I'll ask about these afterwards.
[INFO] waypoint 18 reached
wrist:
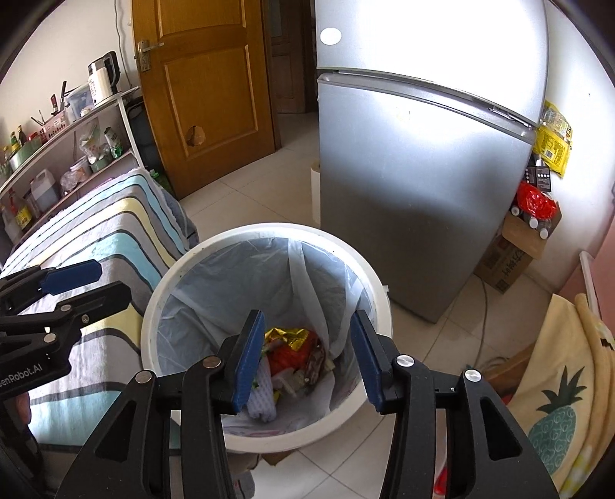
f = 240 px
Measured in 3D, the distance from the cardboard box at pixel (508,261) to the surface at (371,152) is 64.1 centimetres.
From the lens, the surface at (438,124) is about 31.6 centimetres away.
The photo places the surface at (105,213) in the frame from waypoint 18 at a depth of 27.4 centimetres.
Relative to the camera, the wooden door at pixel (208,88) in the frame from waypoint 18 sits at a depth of 96.9 centimetres.
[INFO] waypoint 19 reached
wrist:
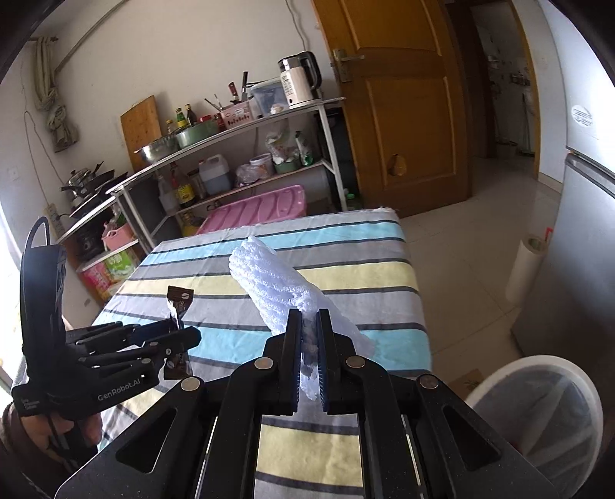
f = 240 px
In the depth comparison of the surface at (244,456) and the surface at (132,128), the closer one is the surface at (244,456).
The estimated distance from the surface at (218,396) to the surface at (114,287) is 168.8 centimetres.
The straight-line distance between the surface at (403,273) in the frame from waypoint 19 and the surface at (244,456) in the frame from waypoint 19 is 26.5 centimetres.
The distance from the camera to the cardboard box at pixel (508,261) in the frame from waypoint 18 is 61.1 centimetres.
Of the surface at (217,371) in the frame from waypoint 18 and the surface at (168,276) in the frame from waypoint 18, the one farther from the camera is the surface at (168,276) in the frame from waypoint 18.
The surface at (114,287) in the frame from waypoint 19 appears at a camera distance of 119.2 centimetres.
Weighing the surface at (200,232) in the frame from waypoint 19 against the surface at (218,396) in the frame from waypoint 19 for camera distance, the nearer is the surface at (218,396) in the frame from waypoint 19.
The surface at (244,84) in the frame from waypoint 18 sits 110.3 centimetres from the camera.
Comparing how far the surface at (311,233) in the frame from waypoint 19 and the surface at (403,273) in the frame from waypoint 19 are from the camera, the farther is the surface at (311,233) in the frame from waypoint 19.
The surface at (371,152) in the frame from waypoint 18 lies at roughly 46.3 centimetres from the camera.
